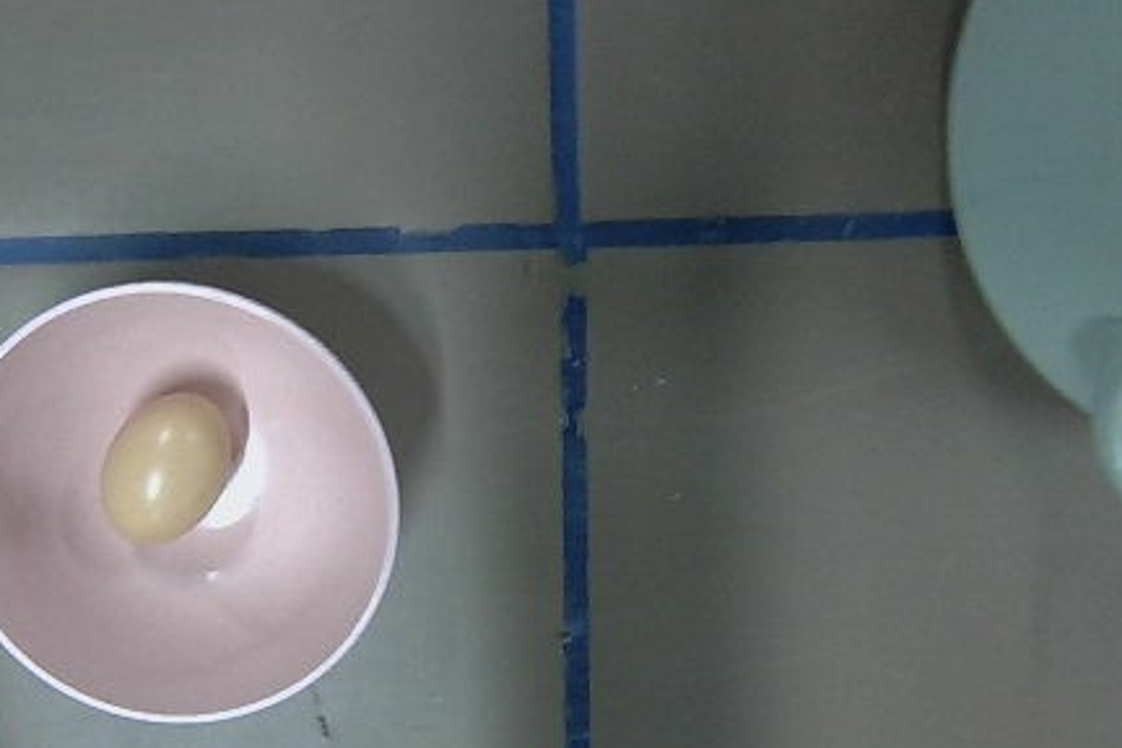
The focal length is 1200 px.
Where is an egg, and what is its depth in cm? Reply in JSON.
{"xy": [167, 468], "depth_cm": 41.9}
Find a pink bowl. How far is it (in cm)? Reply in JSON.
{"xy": [175, 609], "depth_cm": 45.2}
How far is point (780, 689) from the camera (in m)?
0.484
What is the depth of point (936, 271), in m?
0.450
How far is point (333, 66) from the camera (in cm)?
43.2
